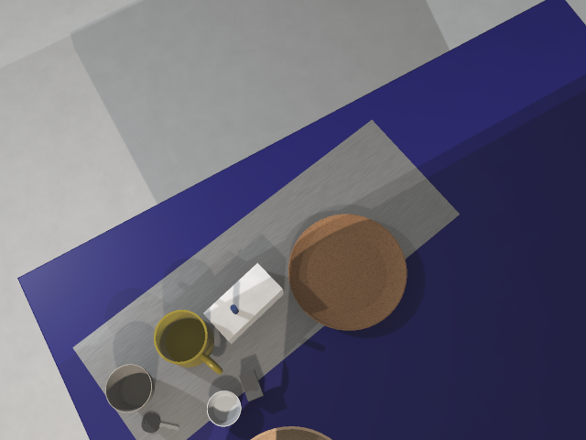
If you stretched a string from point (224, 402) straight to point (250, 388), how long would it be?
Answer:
4.9 centimeters
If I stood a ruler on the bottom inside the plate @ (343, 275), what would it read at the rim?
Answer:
1.4 centimeters
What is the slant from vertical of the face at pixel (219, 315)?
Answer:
90°
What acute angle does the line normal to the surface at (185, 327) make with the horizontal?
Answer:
90°
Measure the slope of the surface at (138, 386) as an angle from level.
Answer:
0°
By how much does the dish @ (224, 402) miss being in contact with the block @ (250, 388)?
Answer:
1.1 centimeters
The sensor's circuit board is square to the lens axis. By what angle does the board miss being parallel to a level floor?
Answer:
17°
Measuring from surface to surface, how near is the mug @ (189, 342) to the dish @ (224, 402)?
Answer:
2.6 centimeters
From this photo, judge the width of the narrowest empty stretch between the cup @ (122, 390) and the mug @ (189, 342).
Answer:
3.0 centimeters
